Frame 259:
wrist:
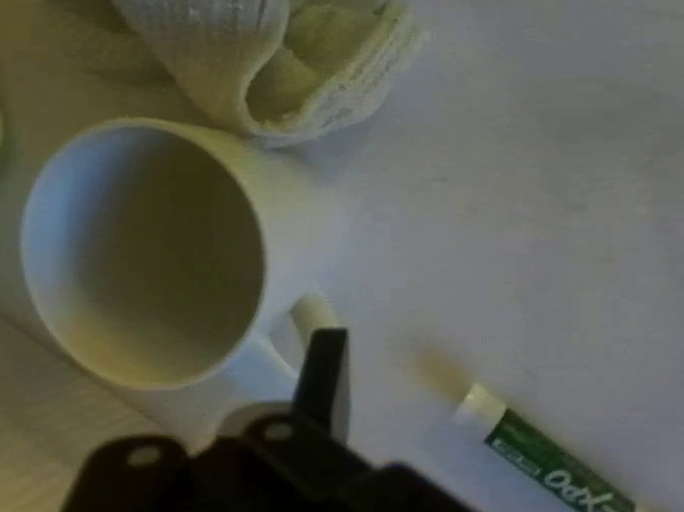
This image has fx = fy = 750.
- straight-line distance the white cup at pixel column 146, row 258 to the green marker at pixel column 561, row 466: 17.7 cm
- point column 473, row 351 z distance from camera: 31.1 cm
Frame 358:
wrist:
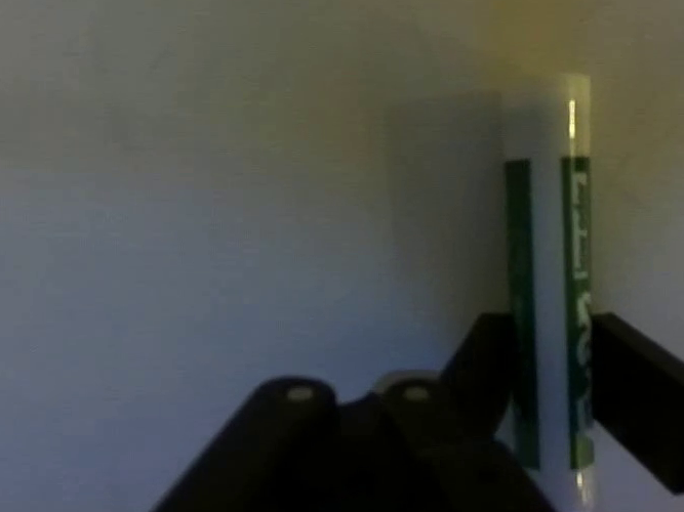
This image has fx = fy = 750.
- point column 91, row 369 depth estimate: 17.2 cm
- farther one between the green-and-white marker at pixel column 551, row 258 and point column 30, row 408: point column 30, row 408
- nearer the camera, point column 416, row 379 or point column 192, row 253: point column 416, row 379
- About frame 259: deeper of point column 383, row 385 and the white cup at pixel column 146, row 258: point column 383, row 385
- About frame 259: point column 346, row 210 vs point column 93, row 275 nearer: point column 93, row 275
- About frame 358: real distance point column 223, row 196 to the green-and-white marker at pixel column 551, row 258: 7.2 cm
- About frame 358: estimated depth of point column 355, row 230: 16.7 cm
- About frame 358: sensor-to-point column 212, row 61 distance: 16.7 cm
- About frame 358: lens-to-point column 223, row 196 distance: 16.9 cm
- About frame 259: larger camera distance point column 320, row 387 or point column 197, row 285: point column 197, row 285
